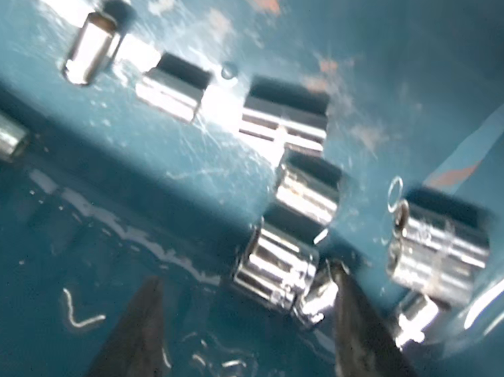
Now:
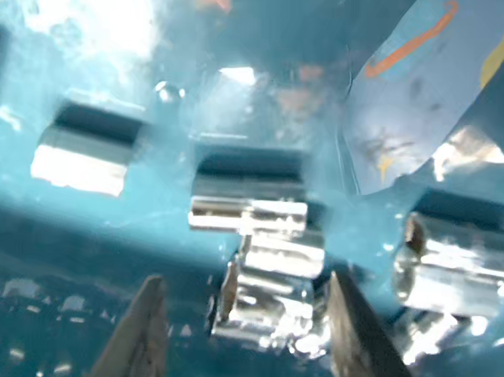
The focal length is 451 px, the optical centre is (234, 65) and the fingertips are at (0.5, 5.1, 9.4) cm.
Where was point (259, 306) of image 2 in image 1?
[273, 259]
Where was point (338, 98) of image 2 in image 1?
[346, 90]
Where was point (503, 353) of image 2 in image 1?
[477, 352]
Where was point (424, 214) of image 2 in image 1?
[411, 202]
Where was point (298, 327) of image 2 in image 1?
[302, 282]
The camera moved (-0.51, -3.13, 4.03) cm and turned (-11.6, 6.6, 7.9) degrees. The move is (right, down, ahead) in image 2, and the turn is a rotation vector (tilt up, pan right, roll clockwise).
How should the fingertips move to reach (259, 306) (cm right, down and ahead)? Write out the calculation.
Match in image 1: (273, 259)
Lens distortion: small
Corrected for the turn = (273, 259) rotated by (11.6, -6.6, -7.9) degrees = (239, 154)
Disparity in y = 154 - 306 = -152 px
Pixels from centre = 154 - 65 = 89 px
Depth = (focal length * move down - pixels from centre * move ahead) / disparity = (451 * (-3.13) - 89 * 4.03) / (-152) = (-1411.63 - 358.67) / (-152) = -1770.3 / (-152) = 11.6 cm
Right of the camera ≈ 0.6 cm
Down from the camera ≈ 5.8 cm
From the fingertips = (right, down, depth) - fingertips = (0.6, 5.8, 11.6) - (0.5, 5.1, 9.4) = (0.1, 0.7, 2.2) cm
Would closing now pinch that exact spot? no
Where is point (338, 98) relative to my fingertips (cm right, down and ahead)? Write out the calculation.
Match in image 1: (346, 90)
Lens distortion: small
Corrected for the turn = (346, 90) rotated by (11.6, -6.6, -7.9) degrees = (289, -13)
Disparity in y = -13 - 98 = -111 px
Pixels from centre = -13 - 65 = -78 px
Depth = (focal length * move down - pixels from centre * move ahead) / disparity = (451 * (-3.13) - (-78) * 4.03) / (-111) = (-1411.63 - (-314.34)) / (-111) = -1097.29 / (-111) = 9.9 cm
Right of the camera = (x - centre x) * depth / focal length = (338 - 234) * 9.9 / 451 = 2.3 cm
Down from the camera = (y - centre y) * depth / focal length = (98 - 65) * 9.9 / 451 = 0.7 cm
From the fingertips = (right, down, depth) - fingertips = (2.3, 0.7, 9.9) - (0.5, 5.1, 9.4) = (1.8, -4.4, 0.5) cm
Would closing now pinch that exact spot? no
